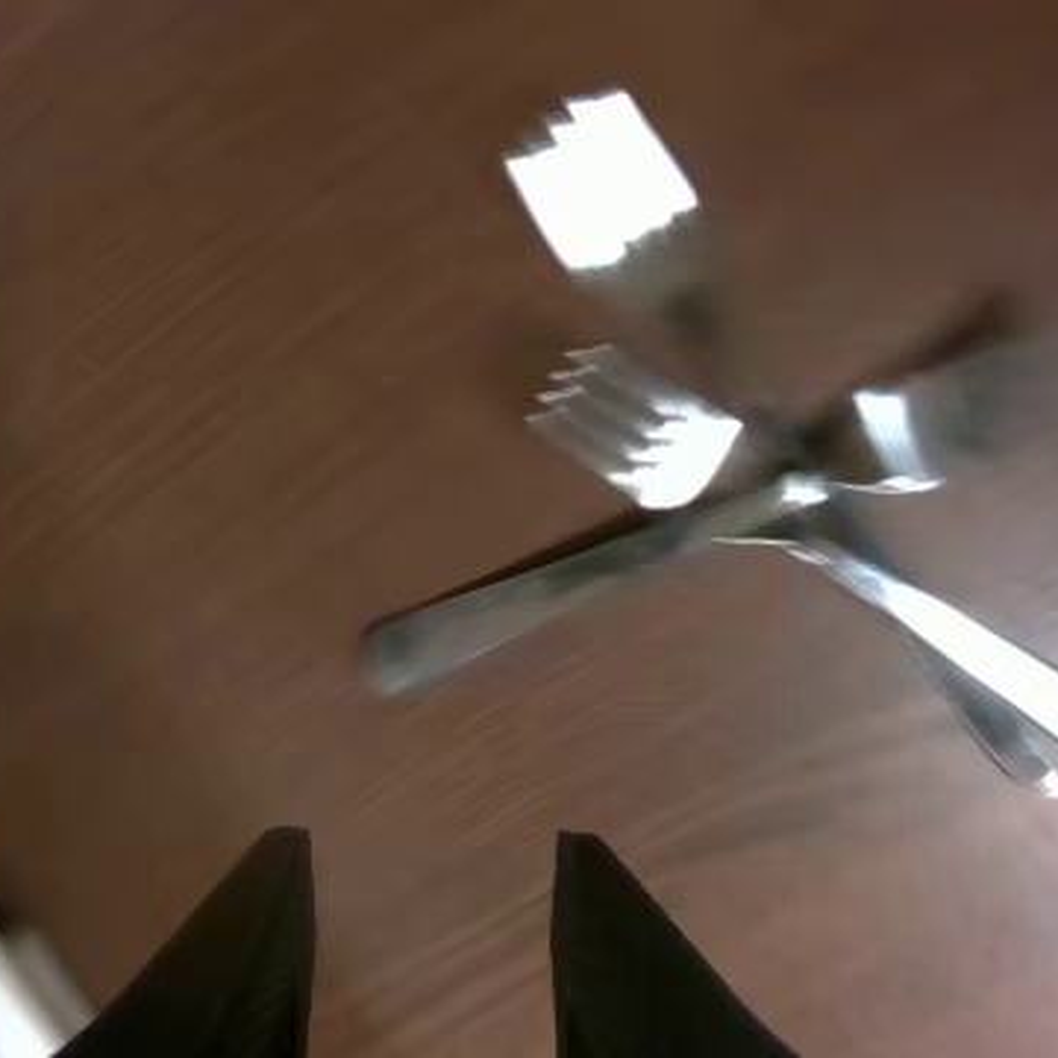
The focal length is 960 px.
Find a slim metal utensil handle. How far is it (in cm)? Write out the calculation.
Position in the image: (451, 630)
Opposite edges: (366, 668), (823, 496)
Apparent size = √((823 − 366)² + (668 − 496)²) = 488 px
Real size ≈ 12.3 cm
Depth = focal length × real size ÷ apparent size = 960 × 12.3 ÷ 488 = 24.2 cm
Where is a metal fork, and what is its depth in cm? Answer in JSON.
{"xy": [627, 412], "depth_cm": 23.5}
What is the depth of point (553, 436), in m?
0.237
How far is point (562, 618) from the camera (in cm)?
24.5
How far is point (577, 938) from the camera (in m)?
0.076
